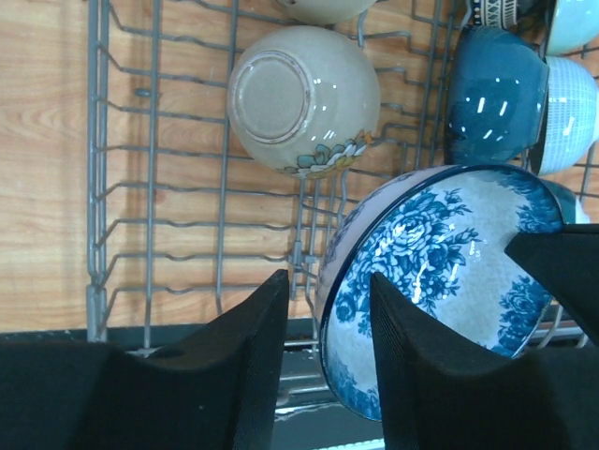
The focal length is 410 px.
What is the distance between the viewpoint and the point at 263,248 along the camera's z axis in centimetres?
37.7

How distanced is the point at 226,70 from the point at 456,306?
0.851 feet

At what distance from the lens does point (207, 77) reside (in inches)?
13.29

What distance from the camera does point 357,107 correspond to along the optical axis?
27.3cm

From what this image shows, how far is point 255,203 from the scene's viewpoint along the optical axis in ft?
1.205

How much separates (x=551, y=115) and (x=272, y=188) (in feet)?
0.809

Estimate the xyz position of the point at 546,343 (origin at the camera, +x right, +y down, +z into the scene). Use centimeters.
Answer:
(31.3, 15.1, 48.7)

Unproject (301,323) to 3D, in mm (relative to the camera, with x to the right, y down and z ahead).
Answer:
(3, 98, 403)

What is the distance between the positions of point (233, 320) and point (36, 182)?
0.973ft

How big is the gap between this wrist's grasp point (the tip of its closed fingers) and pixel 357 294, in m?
0.048

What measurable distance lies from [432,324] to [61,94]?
0.329 metres

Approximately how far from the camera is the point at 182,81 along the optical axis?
333mm

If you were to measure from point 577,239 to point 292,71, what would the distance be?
0.612 ft

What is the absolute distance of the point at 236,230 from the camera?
367 mm

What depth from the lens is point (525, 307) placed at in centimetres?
19.0

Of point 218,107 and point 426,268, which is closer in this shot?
point 426,268

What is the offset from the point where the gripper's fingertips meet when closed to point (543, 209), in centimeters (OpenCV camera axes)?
(9.1, -2.6, 1.2)

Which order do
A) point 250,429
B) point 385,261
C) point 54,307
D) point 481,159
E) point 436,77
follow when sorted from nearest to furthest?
point 250,429 → point 385,261 → point 481,159 → point 54,307 → point 436,77

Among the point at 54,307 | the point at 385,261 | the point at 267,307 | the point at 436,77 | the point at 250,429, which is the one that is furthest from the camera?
the point at 436,77

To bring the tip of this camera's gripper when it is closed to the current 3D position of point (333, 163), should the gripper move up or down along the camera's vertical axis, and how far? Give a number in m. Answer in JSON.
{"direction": "up", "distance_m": 0.064}

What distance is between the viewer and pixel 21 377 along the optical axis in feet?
0.111

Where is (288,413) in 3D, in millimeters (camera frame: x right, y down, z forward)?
(-11, 194, 414)

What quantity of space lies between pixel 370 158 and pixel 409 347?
1.071 feet

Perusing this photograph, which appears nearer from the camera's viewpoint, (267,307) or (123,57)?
(267,307)

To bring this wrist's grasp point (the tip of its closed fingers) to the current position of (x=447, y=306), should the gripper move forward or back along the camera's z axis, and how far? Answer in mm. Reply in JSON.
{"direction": "forward", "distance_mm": 56}

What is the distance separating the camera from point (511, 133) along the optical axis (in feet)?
0.983

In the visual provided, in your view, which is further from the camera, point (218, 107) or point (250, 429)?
point (218, 107)
